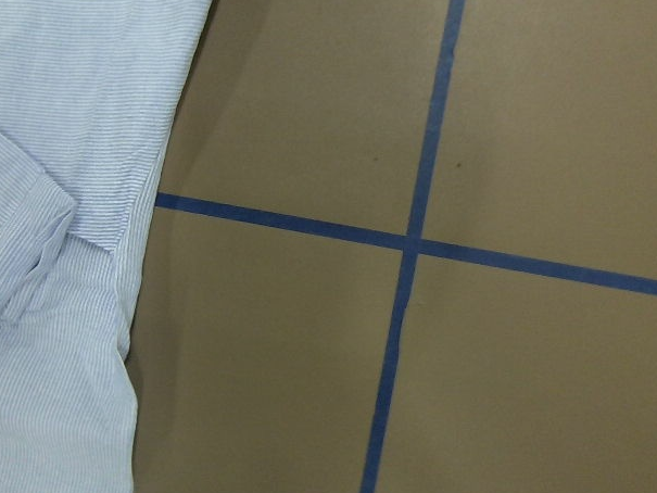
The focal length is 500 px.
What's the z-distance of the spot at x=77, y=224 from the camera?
33.1 centimetres
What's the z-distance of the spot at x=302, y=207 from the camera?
33.4 centimetres
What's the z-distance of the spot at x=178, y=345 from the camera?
33.6 centimetres
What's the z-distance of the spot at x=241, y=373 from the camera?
33.4 centimetres
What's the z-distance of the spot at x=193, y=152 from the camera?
33.8 centimetres
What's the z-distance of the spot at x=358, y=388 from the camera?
33.0 centimetres
